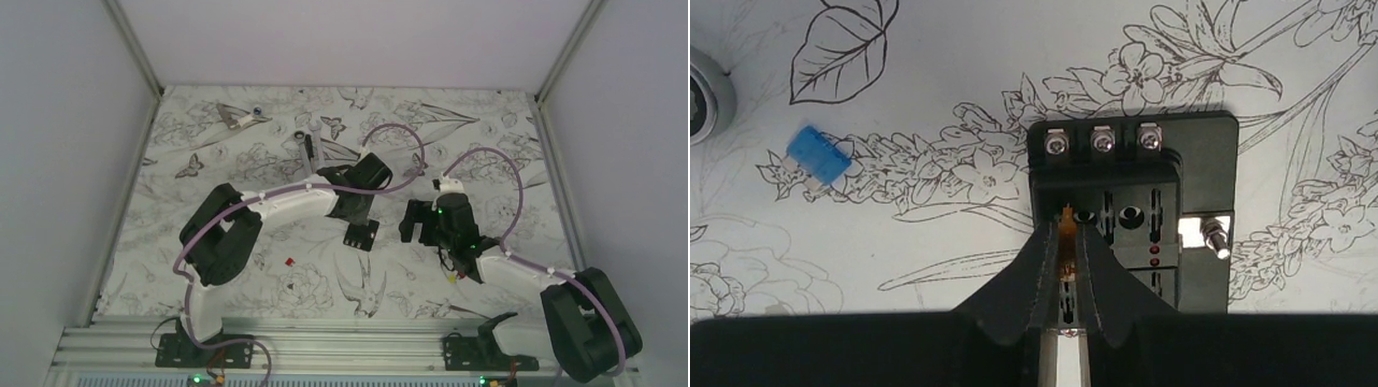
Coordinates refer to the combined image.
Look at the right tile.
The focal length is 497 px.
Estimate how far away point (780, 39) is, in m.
0.16
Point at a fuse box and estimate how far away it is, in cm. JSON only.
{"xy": [1175, 185], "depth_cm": 15.7}
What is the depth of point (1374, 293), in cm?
19.5
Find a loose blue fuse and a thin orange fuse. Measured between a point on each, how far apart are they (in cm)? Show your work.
Loose blue fuse: pixel (820, 156), depth: about 16.9 cm
Thin orange fuse: pixel (1068, 218), depth: about 15.3 cm
Gap in the image plane: about 8.7 cm
Depth gap = 16.9 - 15.3 = 1.6 cm
Distance = sqrt(gap in the image plane^2 + depth gap^2) = sqrt(8.7^2 + 1.6^2) = 8.8 cm
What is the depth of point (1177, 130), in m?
0.16
